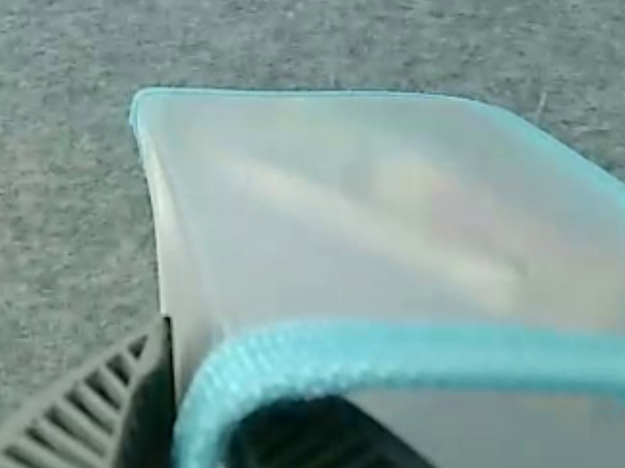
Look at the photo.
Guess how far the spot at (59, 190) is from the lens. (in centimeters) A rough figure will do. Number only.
26
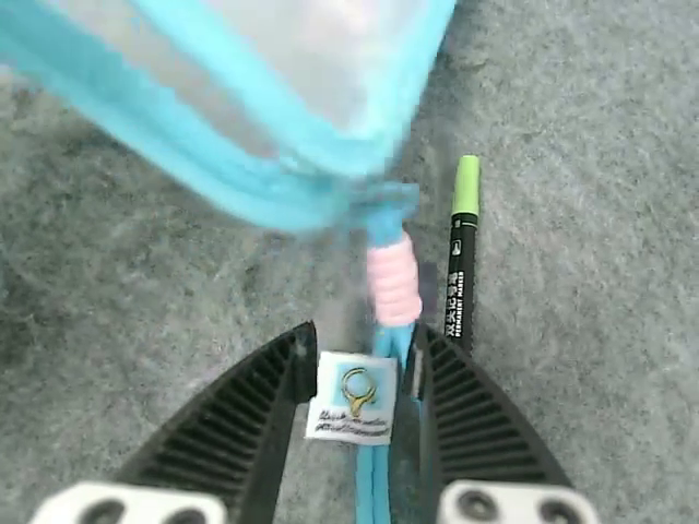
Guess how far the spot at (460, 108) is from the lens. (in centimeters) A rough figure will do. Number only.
21
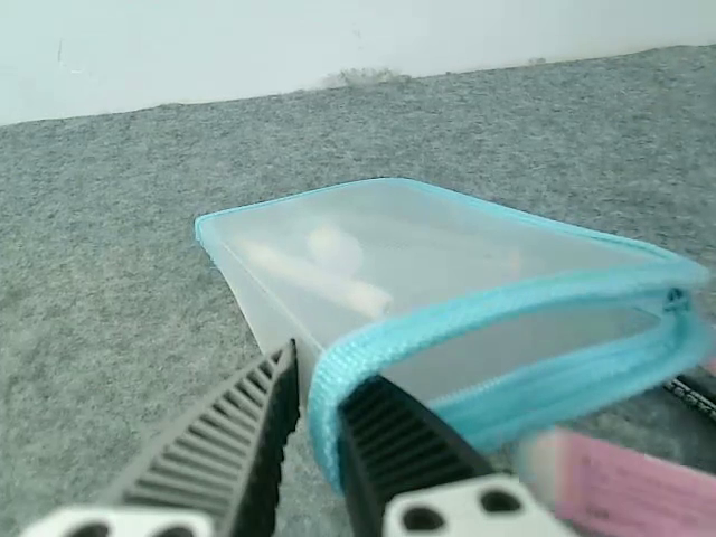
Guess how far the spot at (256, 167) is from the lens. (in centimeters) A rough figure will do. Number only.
30
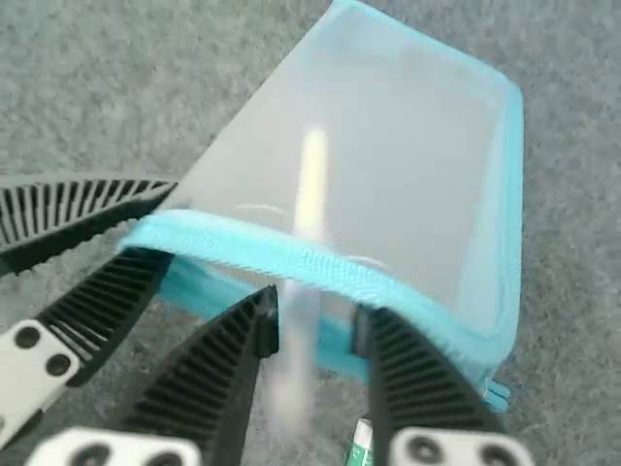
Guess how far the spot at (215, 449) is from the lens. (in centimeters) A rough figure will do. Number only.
8
